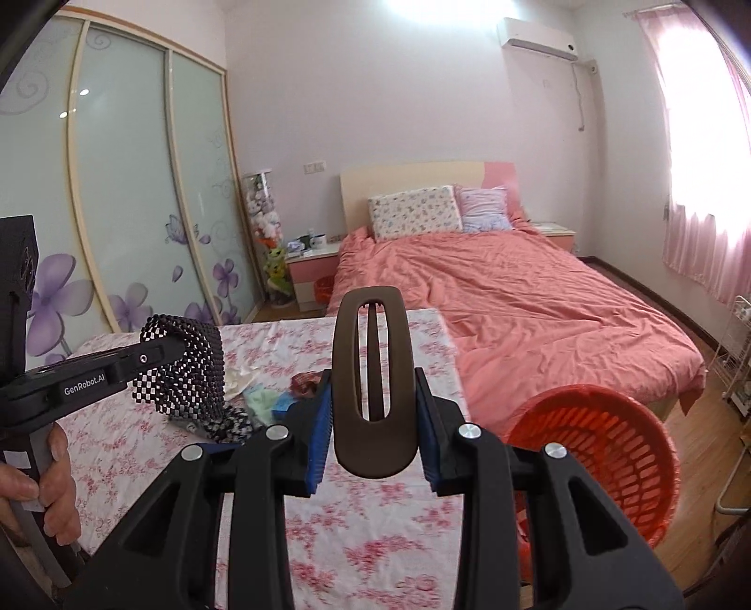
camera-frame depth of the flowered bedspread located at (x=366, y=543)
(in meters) The depth is 0.199 m.
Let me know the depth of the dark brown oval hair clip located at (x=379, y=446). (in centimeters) Estimated at 9.6 cm.
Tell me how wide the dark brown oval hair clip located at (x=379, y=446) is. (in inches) 1.3 in or so.
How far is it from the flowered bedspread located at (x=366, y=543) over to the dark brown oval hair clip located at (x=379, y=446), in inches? Somewhere around 7.7 in.
